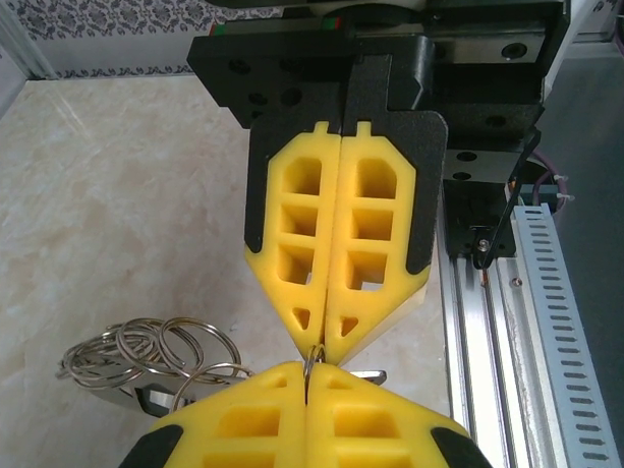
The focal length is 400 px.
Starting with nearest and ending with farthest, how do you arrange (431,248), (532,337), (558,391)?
(431,248) → (558,391) → (532,337)

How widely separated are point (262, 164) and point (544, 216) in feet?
1.475

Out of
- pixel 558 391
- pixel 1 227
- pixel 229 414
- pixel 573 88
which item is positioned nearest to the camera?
pixel 229 414

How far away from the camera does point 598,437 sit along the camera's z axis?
1.105 ft

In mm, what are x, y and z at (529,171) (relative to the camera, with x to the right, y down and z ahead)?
(268, -77, 496)

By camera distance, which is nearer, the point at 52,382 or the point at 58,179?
the point at 52,382

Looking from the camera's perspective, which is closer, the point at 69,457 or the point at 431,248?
the point at 431,248

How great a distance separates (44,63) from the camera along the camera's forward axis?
77.1 cm

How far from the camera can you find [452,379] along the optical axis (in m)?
0.374

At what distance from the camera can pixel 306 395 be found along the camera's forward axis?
0.247ft

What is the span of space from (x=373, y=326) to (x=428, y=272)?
20 millimetres

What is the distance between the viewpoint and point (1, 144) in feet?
2.073

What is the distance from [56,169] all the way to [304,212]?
0.618m

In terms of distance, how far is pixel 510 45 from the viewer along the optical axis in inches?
4.24

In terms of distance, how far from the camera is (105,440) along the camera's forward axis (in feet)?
1.217

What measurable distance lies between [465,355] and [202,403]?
0.367m

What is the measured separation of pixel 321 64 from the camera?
0.112 metres

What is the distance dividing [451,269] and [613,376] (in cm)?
17.0

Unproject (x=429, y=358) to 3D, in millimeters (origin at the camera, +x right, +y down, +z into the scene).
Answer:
(113, 121, 387)

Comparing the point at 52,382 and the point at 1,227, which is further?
the point at 1,227

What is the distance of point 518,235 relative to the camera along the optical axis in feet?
1.481

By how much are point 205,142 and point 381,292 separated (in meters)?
0.536

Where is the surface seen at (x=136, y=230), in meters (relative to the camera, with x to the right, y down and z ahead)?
(-0.225, -0.004, 0.508)
